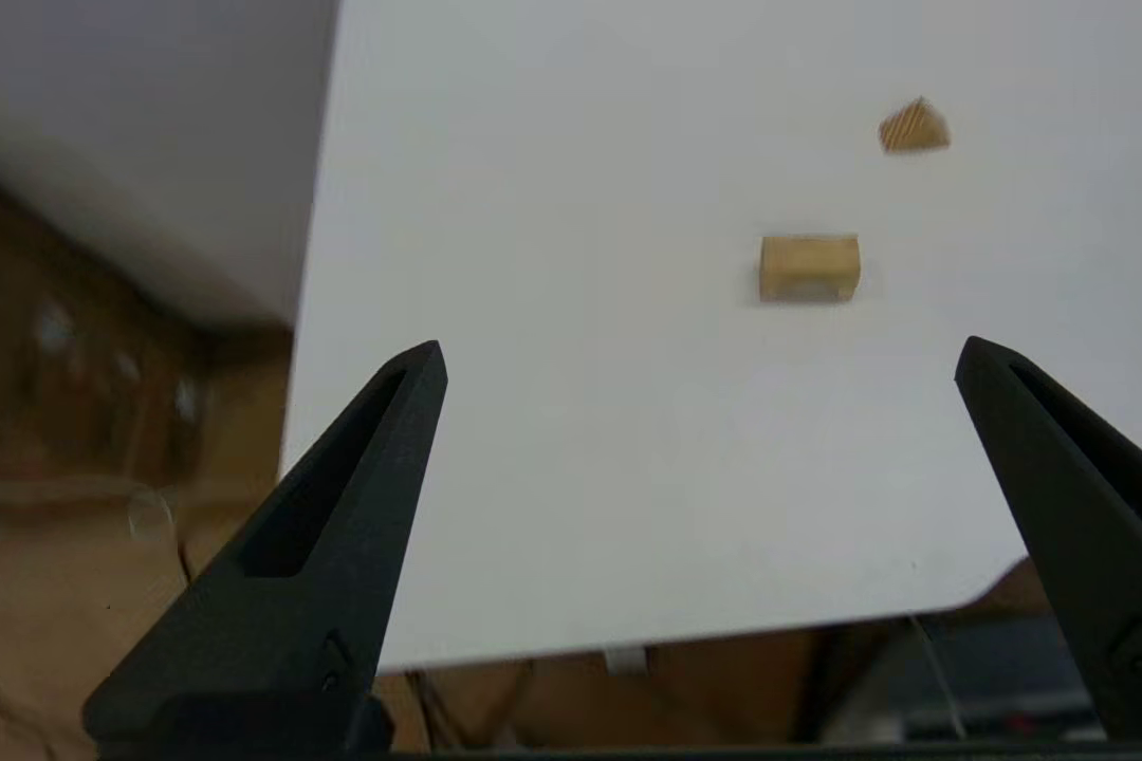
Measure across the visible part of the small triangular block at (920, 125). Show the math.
Actual size ≈ 4.3 cm
Endpoints: (880, 136), (943, 120)
Size in pixels = √((943 - 880)² + (136 - 120)²) = 65 px
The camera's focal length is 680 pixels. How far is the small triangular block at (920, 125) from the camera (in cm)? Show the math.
Distance from the camera = focal length × actual size / size in pixels = 680 × 4.3 / 65 = 45.0 cm
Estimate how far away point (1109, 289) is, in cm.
42.9
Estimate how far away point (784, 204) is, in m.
0.473
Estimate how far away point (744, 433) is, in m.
0.413
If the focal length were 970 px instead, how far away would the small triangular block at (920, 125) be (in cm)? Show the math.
Distance from the camera = focal length × actual size / size in pixels = 970 × 4.3 / 65 = 64.2 cm
